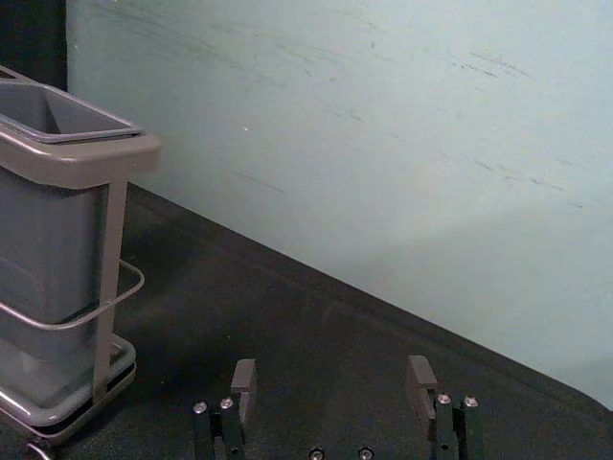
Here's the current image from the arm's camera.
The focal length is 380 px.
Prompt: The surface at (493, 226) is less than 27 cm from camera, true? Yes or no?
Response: no

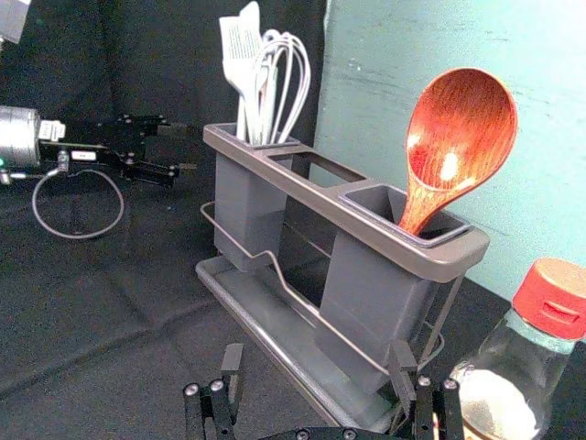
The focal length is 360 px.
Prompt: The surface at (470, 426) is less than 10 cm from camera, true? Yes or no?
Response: no

